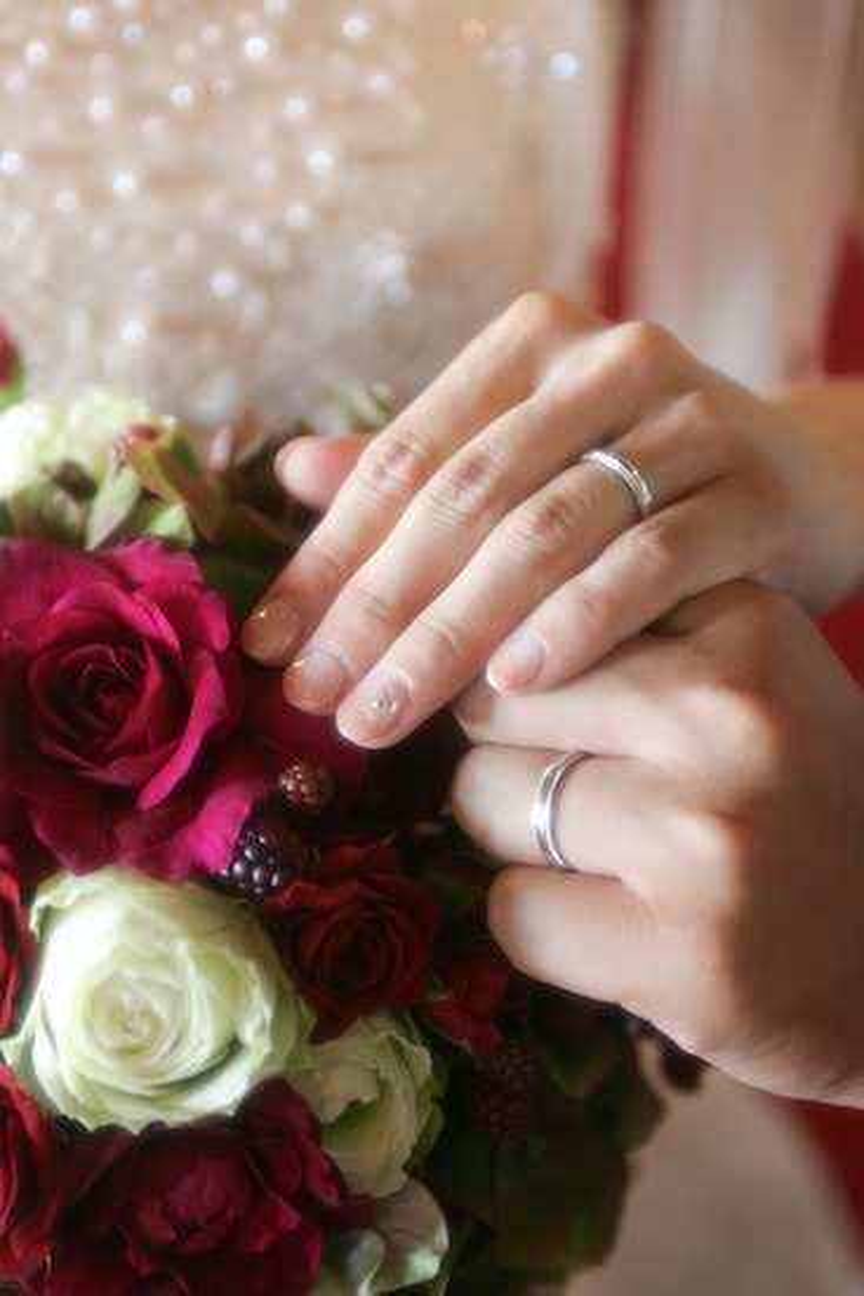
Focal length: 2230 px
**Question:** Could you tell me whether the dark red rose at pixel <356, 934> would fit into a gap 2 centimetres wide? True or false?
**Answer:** false

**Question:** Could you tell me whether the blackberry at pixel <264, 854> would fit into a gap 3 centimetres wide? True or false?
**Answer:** true

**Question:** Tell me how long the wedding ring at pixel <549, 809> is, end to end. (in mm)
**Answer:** 22 millimetres

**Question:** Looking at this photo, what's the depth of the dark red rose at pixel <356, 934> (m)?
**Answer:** 0.423 metres

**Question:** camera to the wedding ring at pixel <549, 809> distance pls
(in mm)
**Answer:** 450 millimetres

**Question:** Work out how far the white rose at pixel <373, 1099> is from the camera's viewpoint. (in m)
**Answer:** 0.433 metres

